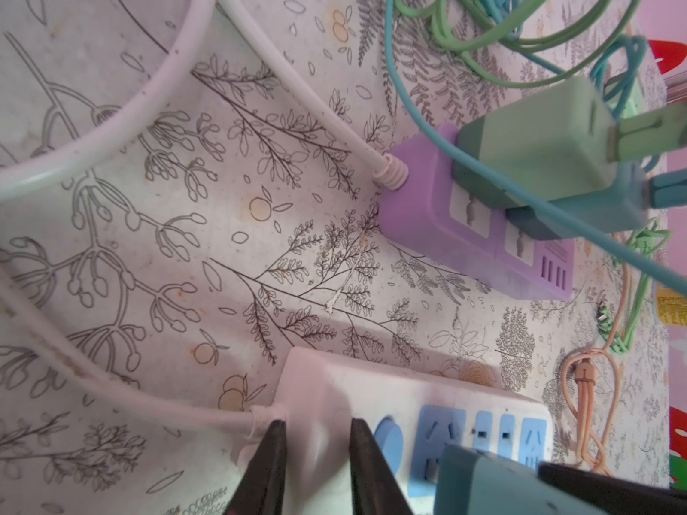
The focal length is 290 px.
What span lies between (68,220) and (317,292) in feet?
0.289

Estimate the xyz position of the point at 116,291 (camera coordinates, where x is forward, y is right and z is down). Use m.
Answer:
(0.084, -0.071, 0.010)

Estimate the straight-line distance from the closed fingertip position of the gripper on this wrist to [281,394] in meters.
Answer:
0.024

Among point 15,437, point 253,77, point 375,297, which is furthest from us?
point 375,297

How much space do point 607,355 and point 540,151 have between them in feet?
1.001

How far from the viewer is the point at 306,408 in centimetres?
9.4

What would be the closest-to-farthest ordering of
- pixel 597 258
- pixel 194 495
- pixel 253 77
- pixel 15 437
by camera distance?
pixel 15 437 → pixel 194 495 → pixel 253 77 → pixel 597 258

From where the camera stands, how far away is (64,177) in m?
0.071

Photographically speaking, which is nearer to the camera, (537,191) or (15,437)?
(15,437)

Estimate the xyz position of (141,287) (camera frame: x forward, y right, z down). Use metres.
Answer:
(0.088, -0.066, 0.009)

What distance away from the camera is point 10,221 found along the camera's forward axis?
71mm

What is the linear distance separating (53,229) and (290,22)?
0.118m

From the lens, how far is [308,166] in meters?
0.128

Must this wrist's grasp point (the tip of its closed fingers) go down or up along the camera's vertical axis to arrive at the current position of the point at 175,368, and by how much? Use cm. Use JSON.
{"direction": "up", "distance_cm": 1.9}

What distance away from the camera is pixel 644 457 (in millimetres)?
435

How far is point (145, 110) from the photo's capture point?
3.25 inches

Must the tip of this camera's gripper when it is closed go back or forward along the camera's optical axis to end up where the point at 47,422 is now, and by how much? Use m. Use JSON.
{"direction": "back", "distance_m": 0.019}

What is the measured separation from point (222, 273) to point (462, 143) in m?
0.116

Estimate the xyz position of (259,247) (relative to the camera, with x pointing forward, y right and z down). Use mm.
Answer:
(113, -34, -3)

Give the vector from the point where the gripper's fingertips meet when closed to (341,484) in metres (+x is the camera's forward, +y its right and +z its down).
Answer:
(0.003, 0.008, 0.016)

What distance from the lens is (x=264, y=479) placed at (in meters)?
0.065

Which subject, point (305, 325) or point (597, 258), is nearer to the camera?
point (305, 325)

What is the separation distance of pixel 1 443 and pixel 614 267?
0.528m

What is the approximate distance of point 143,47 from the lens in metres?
0.093

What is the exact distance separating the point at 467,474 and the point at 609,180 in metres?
0.114

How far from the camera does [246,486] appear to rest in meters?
0.062

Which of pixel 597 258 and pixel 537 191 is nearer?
pixel 537 191
